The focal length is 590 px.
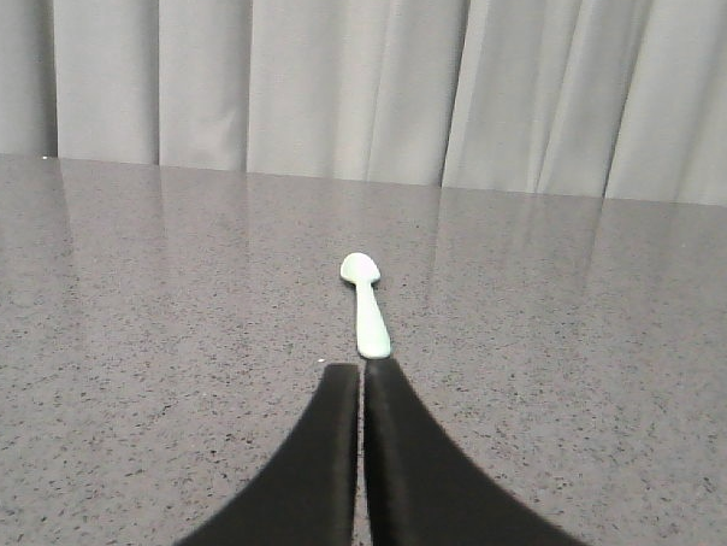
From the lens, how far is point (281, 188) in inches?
29.56

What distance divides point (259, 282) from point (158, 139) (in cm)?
42.6

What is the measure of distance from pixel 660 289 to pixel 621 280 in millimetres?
32

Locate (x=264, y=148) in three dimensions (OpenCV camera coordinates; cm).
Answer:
(-13.5, -16.8, 81.0)

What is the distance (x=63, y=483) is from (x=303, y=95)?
0.616 meters

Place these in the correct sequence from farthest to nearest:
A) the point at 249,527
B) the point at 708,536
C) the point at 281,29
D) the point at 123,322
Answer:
1. the point at 281,29
2. the point at 123,322
3. the point at 708,536
4. the point at 249,527

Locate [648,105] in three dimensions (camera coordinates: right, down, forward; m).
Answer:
(0.370, -0.218, 0.785)

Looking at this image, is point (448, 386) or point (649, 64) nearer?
point (448, 386)

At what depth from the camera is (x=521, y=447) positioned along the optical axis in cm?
31.4

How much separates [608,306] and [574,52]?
0.412 m

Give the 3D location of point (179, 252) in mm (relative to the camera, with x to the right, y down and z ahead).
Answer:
(-161, -18, 527)

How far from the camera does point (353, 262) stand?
50.3 cm

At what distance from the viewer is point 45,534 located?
241 mm

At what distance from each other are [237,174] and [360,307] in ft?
1.436

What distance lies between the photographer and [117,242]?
539 millimetres

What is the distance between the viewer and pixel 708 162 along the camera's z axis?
0.835 metres

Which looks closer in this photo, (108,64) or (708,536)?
(708,536)

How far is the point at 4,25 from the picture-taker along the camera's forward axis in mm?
761

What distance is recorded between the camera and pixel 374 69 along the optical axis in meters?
0.775

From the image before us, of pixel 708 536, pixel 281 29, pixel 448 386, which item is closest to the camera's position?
pixel 708 536

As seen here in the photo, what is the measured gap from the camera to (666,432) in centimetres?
33.7

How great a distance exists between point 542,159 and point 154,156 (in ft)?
1.742

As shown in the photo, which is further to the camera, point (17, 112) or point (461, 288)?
point (17, 112)
